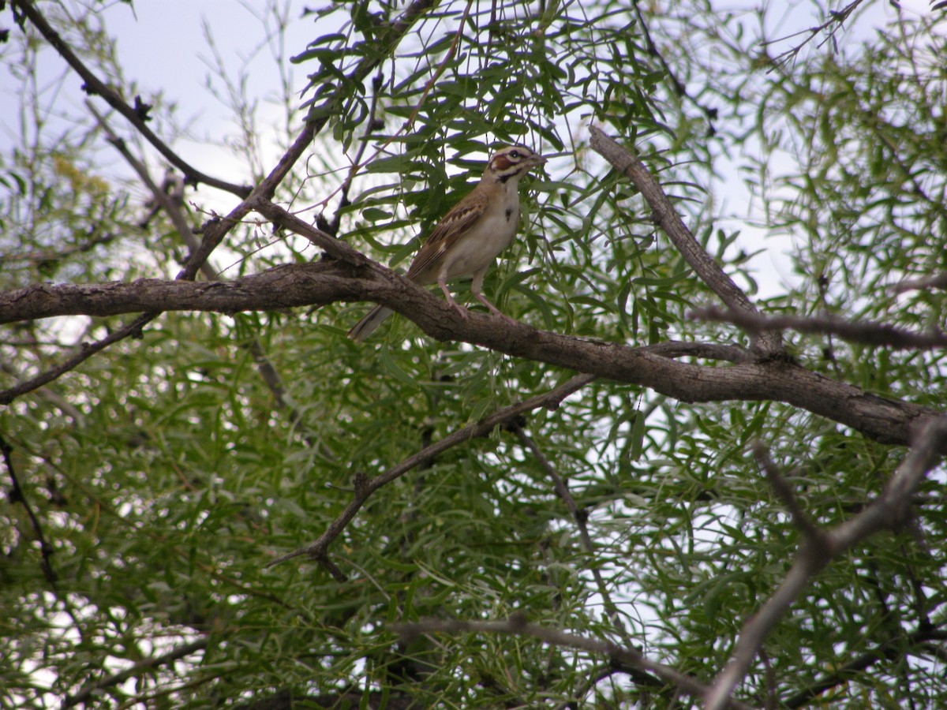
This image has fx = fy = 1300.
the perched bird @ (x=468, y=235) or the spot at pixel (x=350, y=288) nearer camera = The spot at pixel (x=350, y=288).
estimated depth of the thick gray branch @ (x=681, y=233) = 730 millimetres.
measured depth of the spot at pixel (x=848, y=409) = 661 millimetres.
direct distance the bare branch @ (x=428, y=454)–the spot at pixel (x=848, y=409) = 224 millimetres.
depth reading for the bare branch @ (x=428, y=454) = 719 millimetres.
